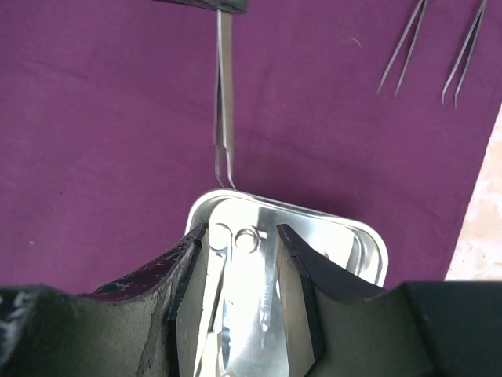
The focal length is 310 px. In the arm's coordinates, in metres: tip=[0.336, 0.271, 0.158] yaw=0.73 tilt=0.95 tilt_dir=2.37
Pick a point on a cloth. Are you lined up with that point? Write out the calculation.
Cloth: at (107, 88)
Spot straight below the gripper: (259, 224)
Gap right in the image ≈ -0.150 m
Gap up in the image ≈ 0.133 m
Image right, in the arm's axes = (cos(yaw), sin(yaw)) = (cos(0.73), sin(0.73)) = (0.745, 0.667)
Image up, in the arm's axes = (-sin(yaw), cos(yaw)) = (-0.667, 0.745)
Move = gap right * image right + gap up * image up = -0.150 * (0.745, 0.667) + 0.133 * (-0.667, 0.745) = (-0.200, -0.001) m
Goal = tip + move = (0.336, 0.271) + (-0.200, -0.001) = (0.136, 0.270) m
Length of the move = sqrt((-0.200)^2 + (-0.001)^2) = 0.200 m
Lined up (within 0.02 m)? 0.200 >= 0.02, so no
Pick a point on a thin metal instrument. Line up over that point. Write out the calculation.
Thin metal instrument: at (471, 38)
Spot straight below the gripper: (259, 224)
Gap right in the image ≈ 0.192 m
Gap up in the image ≈ 0.166 m
Image right, in the arm's axes = (cos(yaw), sin(yaw)) = (cos(0.73), sin(0.73)) = (0.745, 0.667)
Image up, in the arm's axes = (-sin(yaw), cos(yaw)) = (-0.667, 0.745)
Move = gap right * image right + gap up * image up = 0.192 * (0.745, 0.667) + 0.166 * (-0.667, 0.745) = (0.032, 0.252) m
Goal = tip + move = (0.336, 0.271) + (0.032, 0.252) = (0.368, 0.523) m
Length of the move = sqrt(0.032^2 + 0.252^2) = 0.254 m
Lined up to begin with (within 0.02 m)? 0.254 >= 0.02, so no
